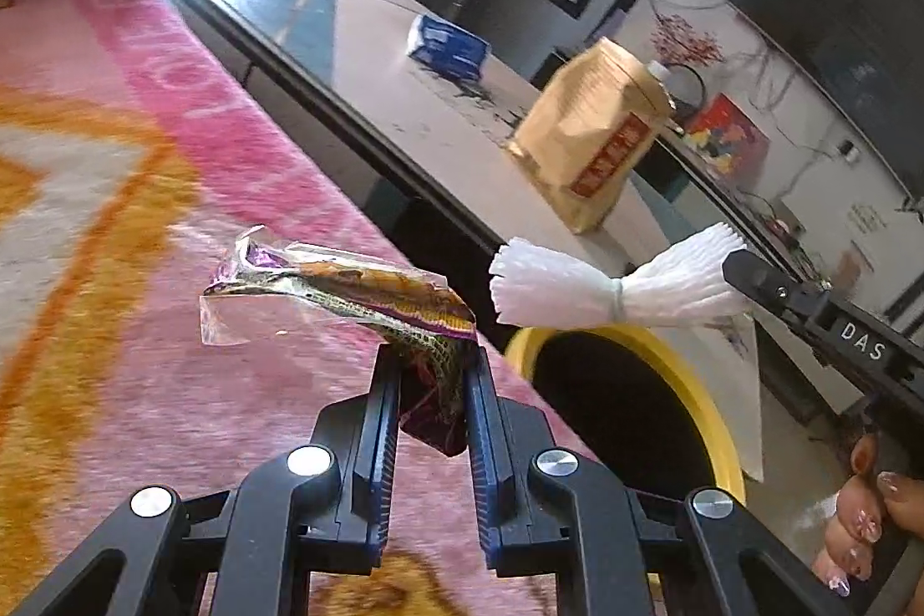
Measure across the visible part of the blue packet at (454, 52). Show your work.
Real size ≈ 15.5 cm
Edge pixels: (409, 32), (481, 64)
Apparent size = √((481 - 409)² + (64 - 32)²) = 79 px
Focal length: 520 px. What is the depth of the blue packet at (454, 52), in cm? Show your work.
Depth = focal length × real size / apparent size = 520 × 15.5 / 79 = 102.0 cm
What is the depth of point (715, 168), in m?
1.960
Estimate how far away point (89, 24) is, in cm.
28.0
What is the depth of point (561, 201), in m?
0.758
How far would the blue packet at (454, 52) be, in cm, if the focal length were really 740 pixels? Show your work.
Depth = focal length × real size / apparent size = 740 × 15.5 / 79 = 145.2 cm
